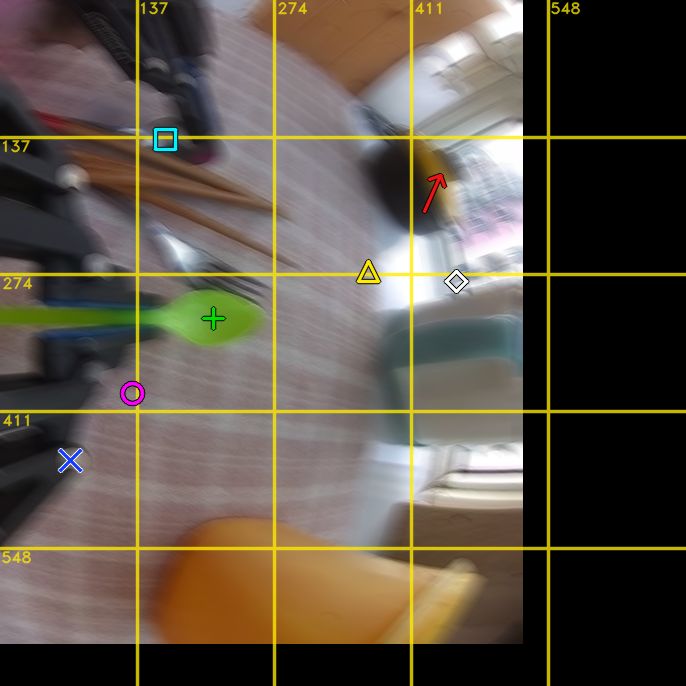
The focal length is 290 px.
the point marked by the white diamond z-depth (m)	0.424
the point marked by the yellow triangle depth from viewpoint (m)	0.273
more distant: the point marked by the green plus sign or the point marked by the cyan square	point marked by the cyan square
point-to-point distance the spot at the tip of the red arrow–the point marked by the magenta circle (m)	0.399
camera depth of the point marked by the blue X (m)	0.060
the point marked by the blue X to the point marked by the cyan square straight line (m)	0.197
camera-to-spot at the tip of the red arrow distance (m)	0.276
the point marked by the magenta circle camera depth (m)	0.133
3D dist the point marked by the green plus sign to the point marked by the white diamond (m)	0.487
